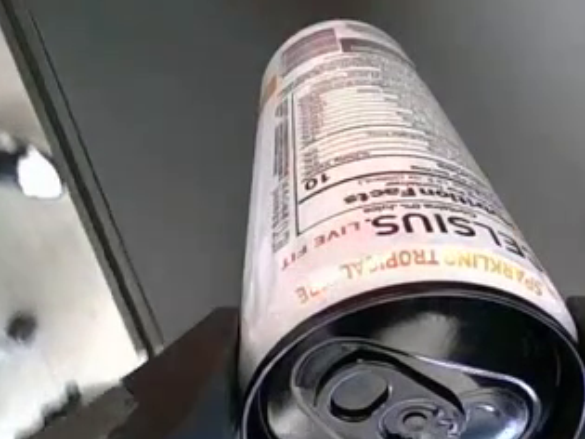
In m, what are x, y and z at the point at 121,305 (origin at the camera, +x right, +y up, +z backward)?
(-0.107, -0.054, -0.380)

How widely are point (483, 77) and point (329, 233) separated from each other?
24.5 centimetres

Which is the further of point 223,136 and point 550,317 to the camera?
point 223,136

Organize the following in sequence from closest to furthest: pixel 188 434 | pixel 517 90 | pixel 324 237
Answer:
1. pixel 188 434
2. pixel 324 237
3. pixel 517 90

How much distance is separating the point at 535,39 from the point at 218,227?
199mm

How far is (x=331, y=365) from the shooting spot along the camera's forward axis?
84mm

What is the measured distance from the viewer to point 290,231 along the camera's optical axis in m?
0.099

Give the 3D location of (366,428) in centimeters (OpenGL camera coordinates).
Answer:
(1.1, -3.1, -8.9)

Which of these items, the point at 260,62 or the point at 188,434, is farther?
the point at 260,62

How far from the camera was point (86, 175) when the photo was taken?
1.181 feet

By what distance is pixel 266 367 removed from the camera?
8.3cm

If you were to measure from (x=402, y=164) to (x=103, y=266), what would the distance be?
30.6 cm

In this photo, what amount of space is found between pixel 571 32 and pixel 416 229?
256 millimetres

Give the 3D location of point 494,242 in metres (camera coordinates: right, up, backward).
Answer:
(0.031, -0.004, -0.089)

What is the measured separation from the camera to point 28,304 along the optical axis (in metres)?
1.427

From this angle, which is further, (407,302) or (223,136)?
(223,136)

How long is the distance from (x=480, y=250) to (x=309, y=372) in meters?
0.030

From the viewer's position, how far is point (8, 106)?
4.362 feet

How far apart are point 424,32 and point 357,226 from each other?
24.2 cm

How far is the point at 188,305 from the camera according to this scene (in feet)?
1.226

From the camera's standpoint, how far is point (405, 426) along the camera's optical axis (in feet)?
0.288

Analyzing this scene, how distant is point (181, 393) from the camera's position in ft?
0.238

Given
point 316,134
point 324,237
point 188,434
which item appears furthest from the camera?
point 316,134
